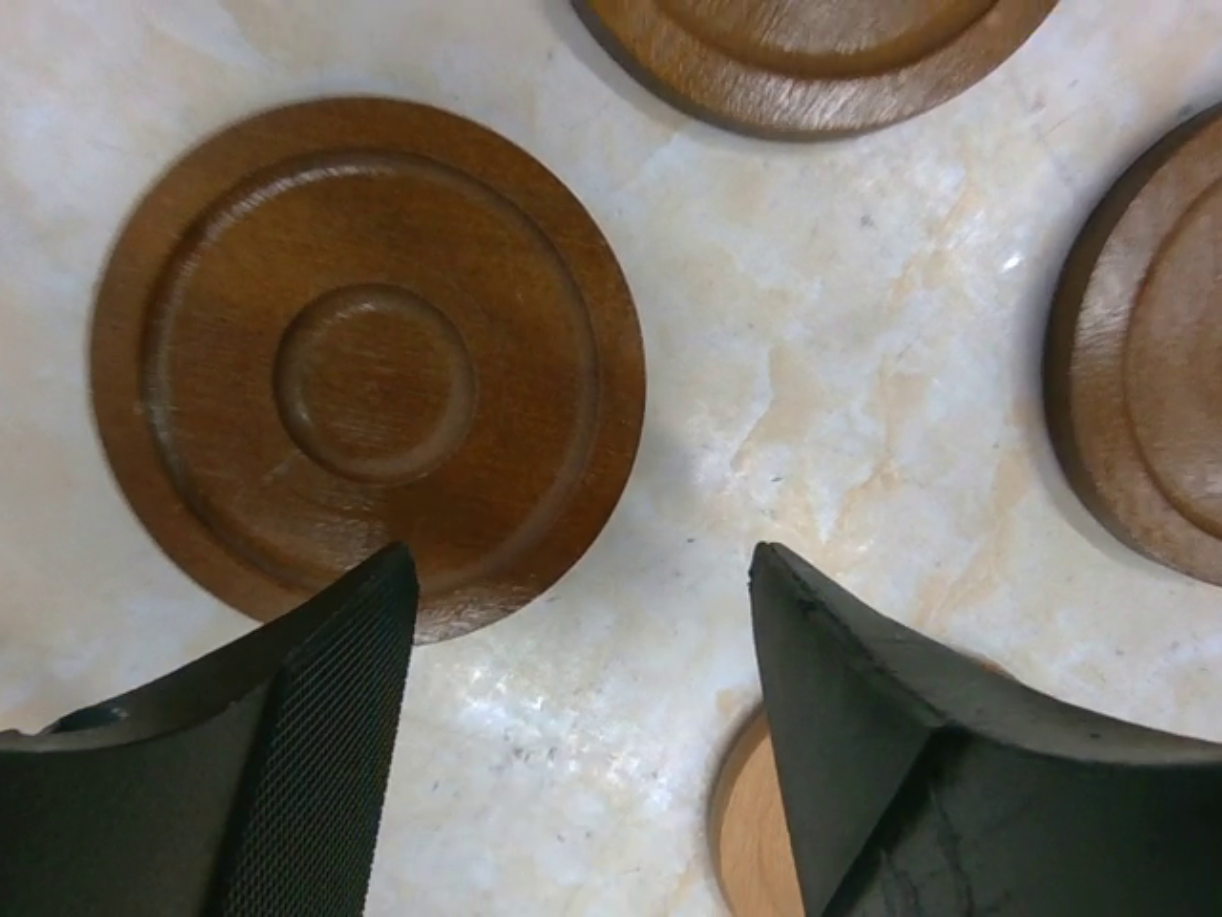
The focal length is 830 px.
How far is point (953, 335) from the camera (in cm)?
17.8
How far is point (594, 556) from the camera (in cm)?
18.5
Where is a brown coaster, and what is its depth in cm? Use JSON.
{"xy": [369, 383], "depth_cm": 16.7}
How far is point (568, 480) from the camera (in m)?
0.171
